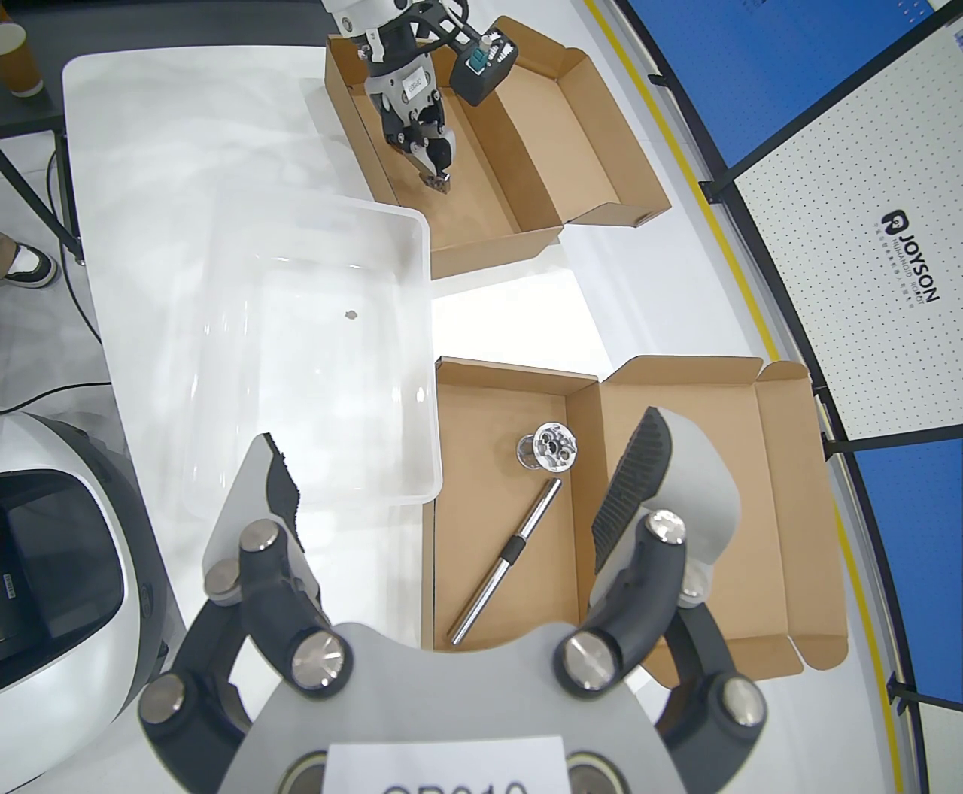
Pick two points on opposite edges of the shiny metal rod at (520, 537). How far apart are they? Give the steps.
True size ≈ 21.5 cm
Edges: (450, 642), (559, 479)
Size in pixels = √((559 − 450)² + (642 − 479)²) = 196 px
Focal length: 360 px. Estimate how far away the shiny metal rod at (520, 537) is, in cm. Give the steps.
Depth = focal length × true size ÷ size in pixels = 360 × 21.5 ÷ 196 = 39.5 cm
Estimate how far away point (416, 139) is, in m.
0.420
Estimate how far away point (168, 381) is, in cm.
34.2
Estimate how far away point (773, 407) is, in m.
0.434
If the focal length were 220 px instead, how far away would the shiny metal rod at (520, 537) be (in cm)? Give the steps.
Depth = focal length × true size ÷ size in pixels = 220 × 21.5 ÷ 196 = 24.1 cm
